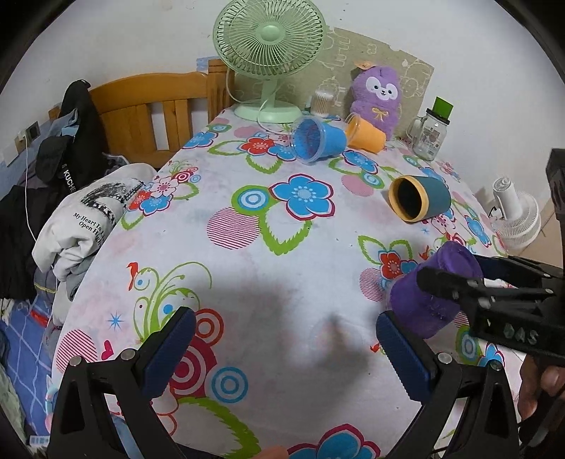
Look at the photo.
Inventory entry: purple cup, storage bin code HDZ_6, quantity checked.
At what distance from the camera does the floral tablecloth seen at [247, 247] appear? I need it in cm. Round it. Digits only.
21
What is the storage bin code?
HDZ_6
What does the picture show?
A black robotic hand holds a purple cup over a flower-patterned table with other cups, a green fan and a purple plush toy.
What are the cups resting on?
A table with a floral cloth
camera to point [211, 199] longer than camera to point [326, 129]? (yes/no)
No
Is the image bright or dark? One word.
Bright
